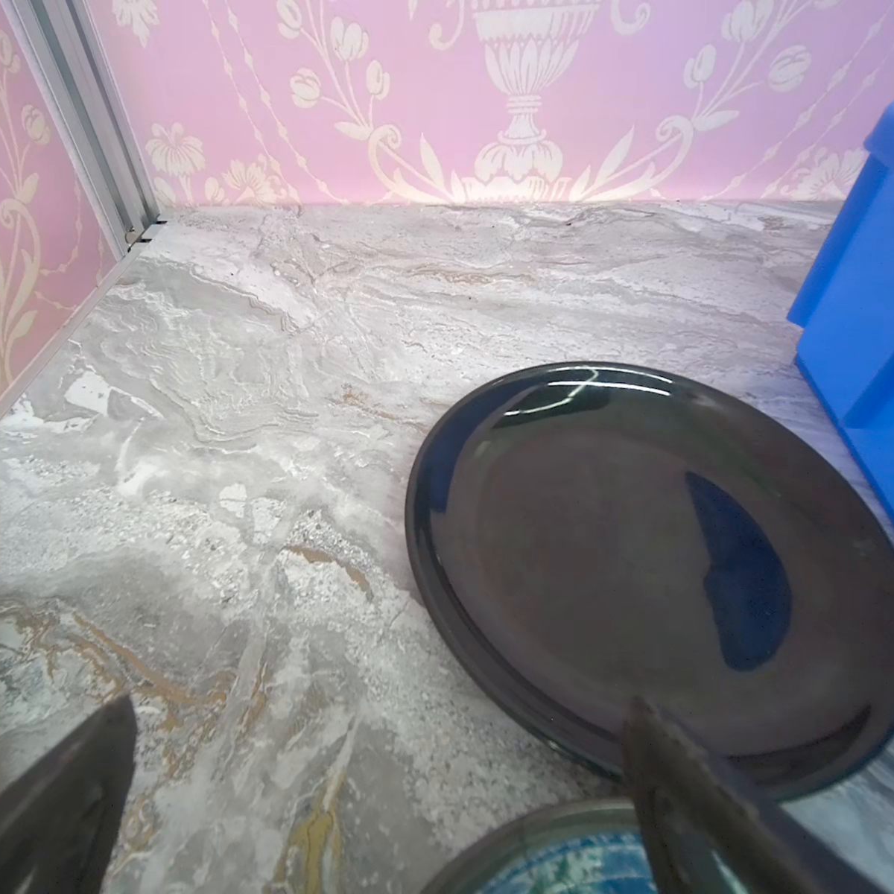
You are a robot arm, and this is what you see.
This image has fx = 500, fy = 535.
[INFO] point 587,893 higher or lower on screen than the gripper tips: lower
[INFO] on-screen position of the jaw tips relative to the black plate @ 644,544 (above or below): below
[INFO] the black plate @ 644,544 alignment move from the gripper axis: 0.095 m right, 0.022 m down
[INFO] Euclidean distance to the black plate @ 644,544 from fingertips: 0.125 m
